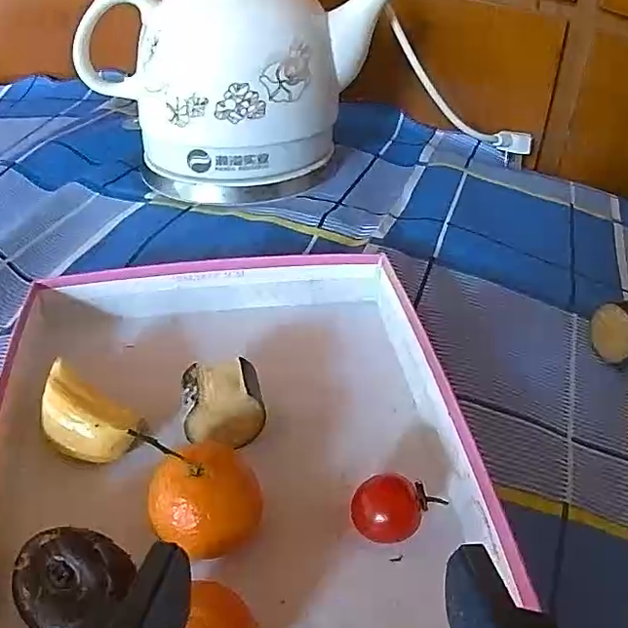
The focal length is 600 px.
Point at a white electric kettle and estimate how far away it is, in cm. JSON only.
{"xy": [243, 63], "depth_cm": 33.9}
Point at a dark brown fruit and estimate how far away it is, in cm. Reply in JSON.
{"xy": [69, 573], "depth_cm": 18.0}
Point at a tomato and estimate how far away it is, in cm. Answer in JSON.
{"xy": [389, 503], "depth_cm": 21.1}
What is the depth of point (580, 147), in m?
0.491
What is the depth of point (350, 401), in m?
0.274
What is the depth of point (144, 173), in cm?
43.2
